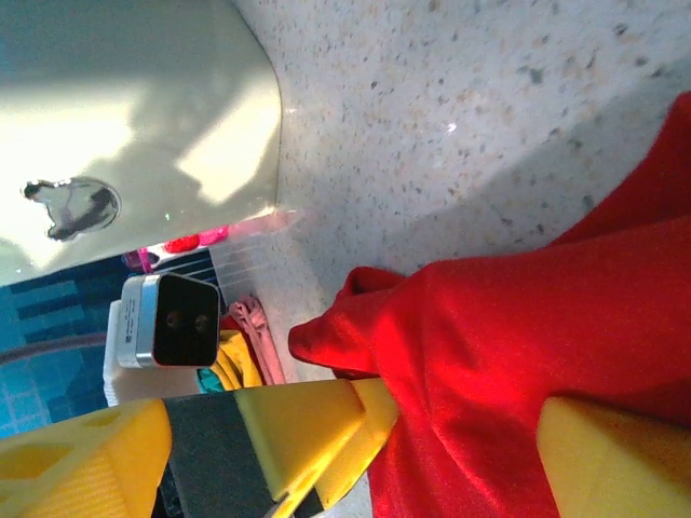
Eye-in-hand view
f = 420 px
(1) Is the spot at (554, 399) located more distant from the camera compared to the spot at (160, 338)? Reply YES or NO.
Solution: NO
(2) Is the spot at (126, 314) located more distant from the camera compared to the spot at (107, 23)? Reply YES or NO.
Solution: NO
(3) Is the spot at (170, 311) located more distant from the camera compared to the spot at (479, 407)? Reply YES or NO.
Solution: YES
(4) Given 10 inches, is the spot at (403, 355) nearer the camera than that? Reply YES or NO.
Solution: YES
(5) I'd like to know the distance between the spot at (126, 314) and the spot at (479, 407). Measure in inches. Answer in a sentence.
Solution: I get 6.0 inches.
